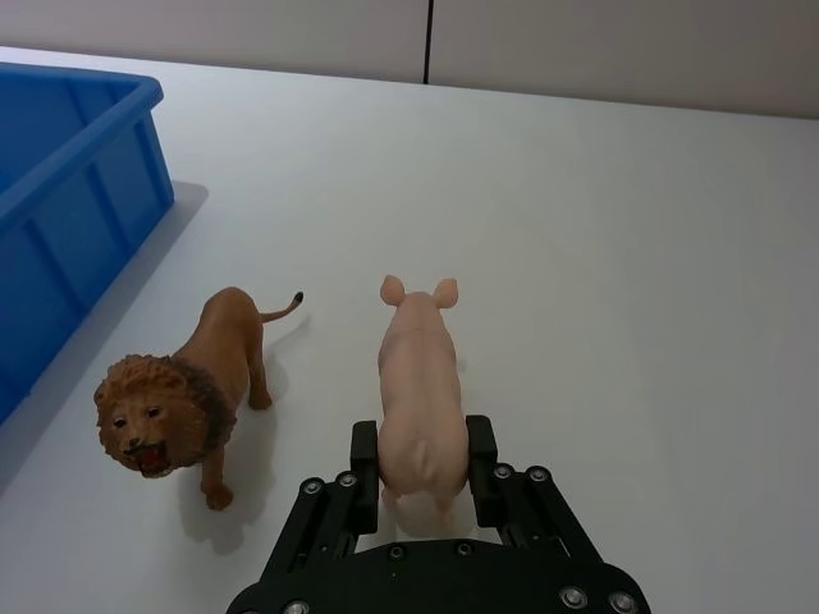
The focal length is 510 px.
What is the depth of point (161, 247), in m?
0.29
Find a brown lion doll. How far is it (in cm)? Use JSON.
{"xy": [181, 398], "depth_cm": 14.4}
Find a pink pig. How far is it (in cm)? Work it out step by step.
Location: (416, 385)
Edge pixels: (381, 395), (461, 394)
Size in pixels = √((461 − 381)² + (395 − 394)²) = 80 px
Real size ≈ 2.7 cm
Depth = focal length × real size / size in pixels = 510 × 2.7 / 80 = 17.2 cm
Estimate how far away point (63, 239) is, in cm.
22.0
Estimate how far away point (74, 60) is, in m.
0.47
